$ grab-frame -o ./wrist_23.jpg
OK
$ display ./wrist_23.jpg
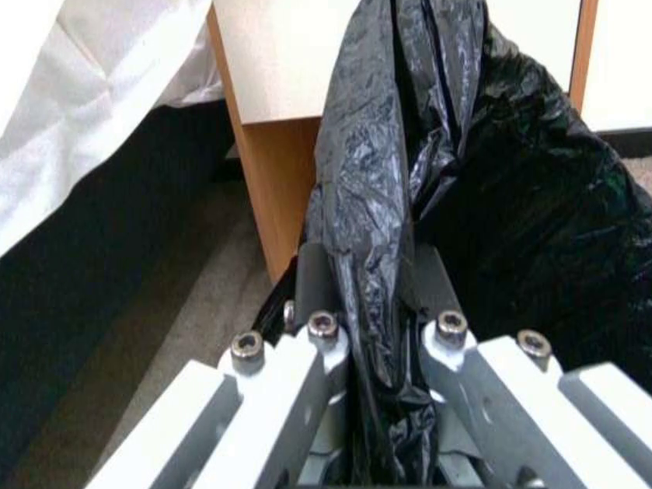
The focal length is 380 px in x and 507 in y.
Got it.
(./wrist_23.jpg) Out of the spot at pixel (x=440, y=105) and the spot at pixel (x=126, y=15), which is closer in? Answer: The spot at pixel (x=440, y=105)
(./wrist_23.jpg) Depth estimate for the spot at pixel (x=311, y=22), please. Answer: About 15.5 in
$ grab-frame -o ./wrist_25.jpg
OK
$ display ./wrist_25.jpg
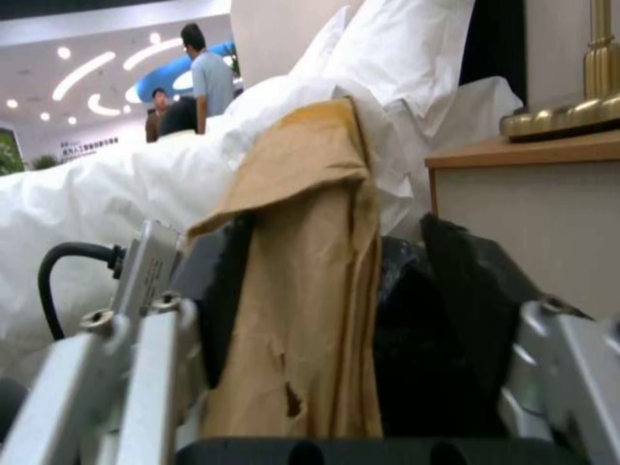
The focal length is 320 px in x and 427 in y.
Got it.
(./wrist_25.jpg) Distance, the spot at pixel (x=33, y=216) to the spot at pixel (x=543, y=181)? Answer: About 25.1 in
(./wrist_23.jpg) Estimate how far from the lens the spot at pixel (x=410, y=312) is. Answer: About 3.9 in
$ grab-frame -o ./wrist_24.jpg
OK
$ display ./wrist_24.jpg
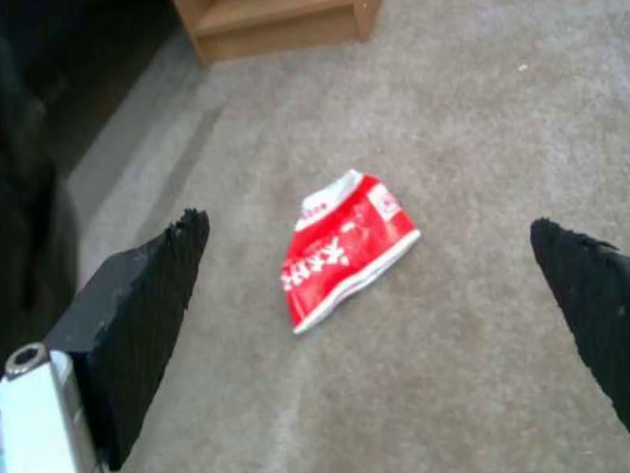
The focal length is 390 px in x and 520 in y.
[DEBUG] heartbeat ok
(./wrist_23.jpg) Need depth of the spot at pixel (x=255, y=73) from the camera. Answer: About 17.2 in
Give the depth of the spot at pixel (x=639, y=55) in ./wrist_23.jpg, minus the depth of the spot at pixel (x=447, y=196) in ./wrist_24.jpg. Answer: 8.1 in
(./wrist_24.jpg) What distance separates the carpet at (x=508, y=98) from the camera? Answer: About 19.6 in
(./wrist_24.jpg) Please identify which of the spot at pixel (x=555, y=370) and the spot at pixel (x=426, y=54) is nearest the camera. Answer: The spot at pixel (x=555, y=370)
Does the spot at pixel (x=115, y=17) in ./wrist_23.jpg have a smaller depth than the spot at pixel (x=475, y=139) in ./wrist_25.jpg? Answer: Yep
